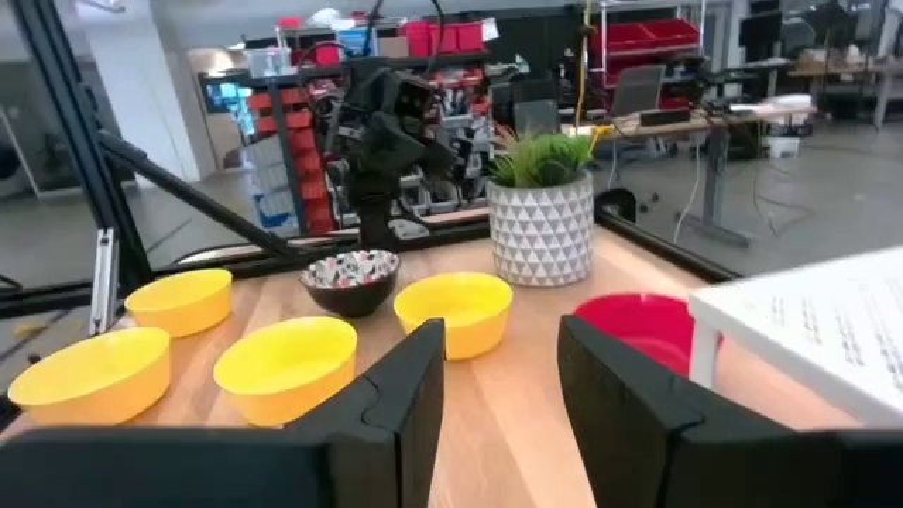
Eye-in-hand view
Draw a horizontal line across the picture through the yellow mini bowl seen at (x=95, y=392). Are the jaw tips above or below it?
In the picture, the jaw tips are above the yellow mini bowl seen at (x=95, y=392).
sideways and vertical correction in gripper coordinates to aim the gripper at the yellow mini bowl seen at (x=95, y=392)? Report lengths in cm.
You'd move 30.3 centimeters to the left and 17.7 centimeters down.
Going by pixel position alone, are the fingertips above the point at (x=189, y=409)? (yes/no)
Yes.
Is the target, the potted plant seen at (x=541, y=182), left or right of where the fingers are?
From what I can see, right.
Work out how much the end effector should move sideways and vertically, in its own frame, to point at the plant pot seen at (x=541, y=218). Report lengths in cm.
The alignment correction needed for the plant pot seen at (x=541, y=218) in gripper coordinates is 8.8 centimeters to the right and 8.8 centimeters down.
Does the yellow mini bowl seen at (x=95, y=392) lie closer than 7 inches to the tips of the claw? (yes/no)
No.
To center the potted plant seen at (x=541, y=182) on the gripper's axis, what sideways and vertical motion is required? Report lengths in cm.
The sideways and vertical offset from the gripper's axis to the potted plant seen at (x=541, y=182) is 9.0 centimeters to the right and 5.1 centimeters down.
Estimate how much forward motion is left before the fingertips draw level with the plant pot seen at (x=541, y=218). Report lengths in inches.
16.3 inches or so.
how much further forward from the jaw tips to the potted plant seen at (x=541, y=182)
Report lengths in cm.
I'd say 43.6 centimeters.
